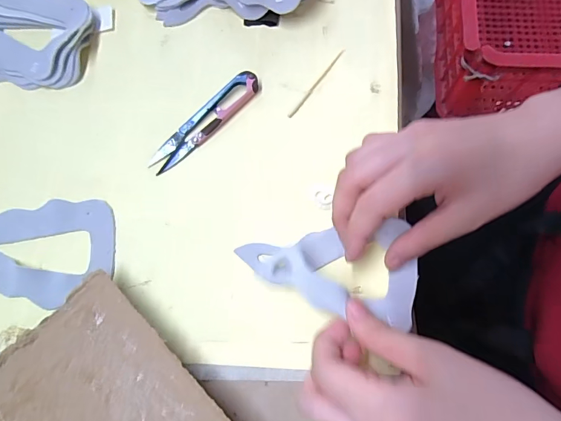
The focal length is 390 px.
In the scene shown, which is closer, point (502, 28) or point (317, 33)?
point (317, 33)

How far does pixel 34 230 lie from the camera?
0.287 metres

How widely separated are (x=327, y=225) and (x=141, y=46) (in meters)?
0.207

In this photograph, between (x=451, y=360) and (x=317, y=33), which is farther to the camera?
(x=317, y=33)

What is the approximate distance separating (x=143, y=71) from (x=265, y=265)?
7.10 inches

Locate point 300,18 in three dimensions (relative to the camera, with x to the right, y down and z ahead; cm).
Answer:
(1.6, -15.4, 31.6)

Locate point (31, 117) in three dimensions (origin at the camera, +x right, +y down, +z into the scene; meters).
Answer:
(-0.191, -0.071, 0.310)

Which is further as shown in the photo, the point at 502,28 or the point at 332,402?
the point at 502,28

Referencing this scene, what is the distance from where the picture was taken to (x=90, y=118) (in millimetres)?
307

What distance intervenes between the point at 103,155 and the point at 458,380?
0.893ft

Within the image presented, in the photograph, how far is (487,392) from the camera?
0.178 meters

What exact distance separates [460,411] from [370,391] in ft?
0.130

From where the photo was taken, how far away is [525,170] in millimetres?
216

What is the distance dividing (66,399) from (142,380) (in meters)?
0.045

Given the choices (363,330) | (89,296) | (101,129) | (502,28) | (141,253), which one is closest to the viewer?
(363,330)

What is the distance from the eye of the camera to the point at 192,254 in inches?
10.80

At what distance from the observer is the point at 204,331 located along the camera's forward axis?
0.860 ft

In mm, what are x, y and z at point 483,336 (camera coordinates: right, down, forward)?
(197, 121, 374)

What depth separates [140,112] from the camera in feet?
0.992

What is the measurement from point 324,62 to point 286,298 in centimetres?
18.0

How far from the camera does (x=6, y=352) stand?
9.47 inches

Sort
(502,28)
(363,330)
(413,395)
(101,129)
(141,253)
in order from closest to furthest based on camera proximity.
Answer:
(413,395)
(363,330)
(141,253)
(101,129)
(502,28)

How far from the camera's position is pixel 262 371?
254 mm
